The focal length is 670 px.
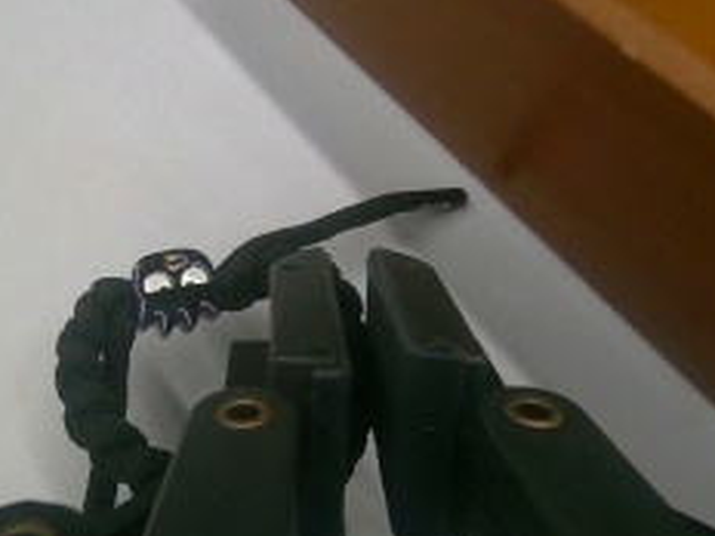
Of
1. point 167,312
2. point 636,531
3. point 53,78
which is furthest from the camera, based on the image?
point 53,78

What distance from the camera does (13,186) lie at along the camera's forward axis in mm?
144

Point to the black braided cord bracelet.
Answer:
(93, 349)

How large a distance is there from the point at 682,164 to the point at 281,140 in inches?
3.30

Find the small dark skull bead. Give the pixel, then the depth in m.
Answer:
(174, 291), 0.091 m

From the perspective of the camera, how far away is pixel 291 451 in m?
0.061

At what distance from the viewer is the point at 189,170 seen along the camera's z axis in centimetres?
15.0

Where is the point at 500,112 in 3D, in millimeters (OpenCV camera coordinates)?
(27, -30, 135)

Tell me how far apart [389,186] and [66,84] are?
85 mm

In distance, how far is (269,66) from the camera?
0.168 meters

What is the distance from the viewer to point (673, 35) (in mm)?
178

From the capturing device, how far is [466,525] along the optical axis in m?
0.073

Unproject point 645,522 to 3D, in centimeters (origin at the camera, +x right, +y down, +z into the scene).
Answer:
(2.2, 2.0, 5.6)

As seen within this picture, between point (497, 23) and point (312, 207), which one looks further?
point (312, 207)

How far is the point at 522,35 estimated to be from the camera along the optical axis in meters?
0.118

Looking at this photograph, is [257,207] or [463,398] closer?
[463,398]

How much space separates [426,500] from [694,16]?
0.523 ft

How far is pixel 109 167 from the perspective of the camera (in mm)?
148

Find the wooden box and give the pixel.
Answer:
(608, 90)
